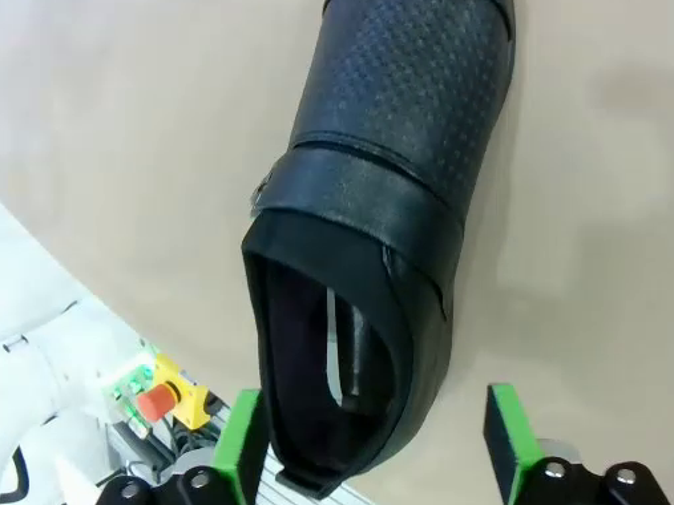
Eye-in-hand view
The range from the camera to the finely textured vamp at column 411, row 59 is 15.1 cm.
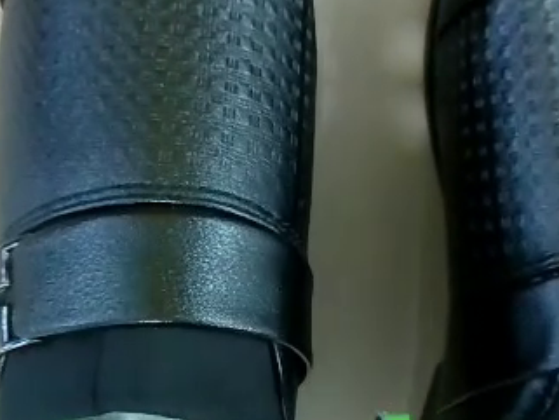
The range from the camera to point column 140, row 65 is 12.5 cm.
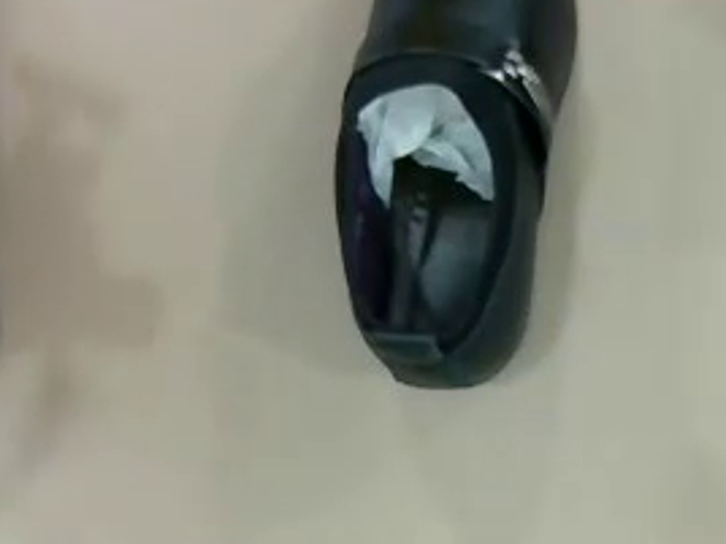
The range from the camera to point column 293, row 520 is 47.6 cm.
